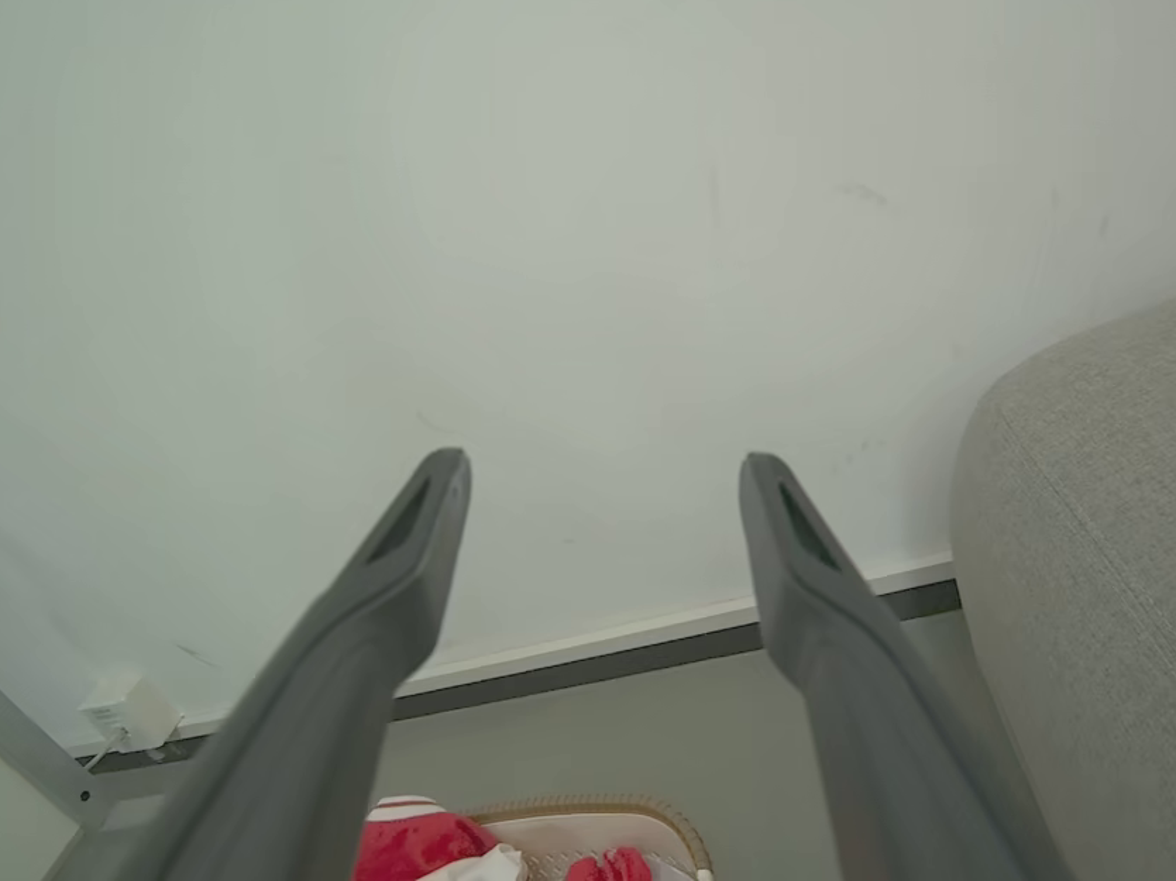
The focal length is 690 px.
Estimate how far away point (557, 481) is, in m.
0.674
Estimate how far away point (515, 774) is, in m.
0.738
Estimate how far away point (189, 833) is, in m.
0.055
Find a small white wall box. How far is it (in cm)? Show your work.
Pixel: (124, 706)
Endpoints: (102, 681), (158, 745)
Span in pixels = √((158 - 102)² + (745 - 681)²) = 85 px
True span ≈ 11.2 cm
Distance = focal length × true span / span in pixels = 690 × 11.2 / 85 = 90.9 cm
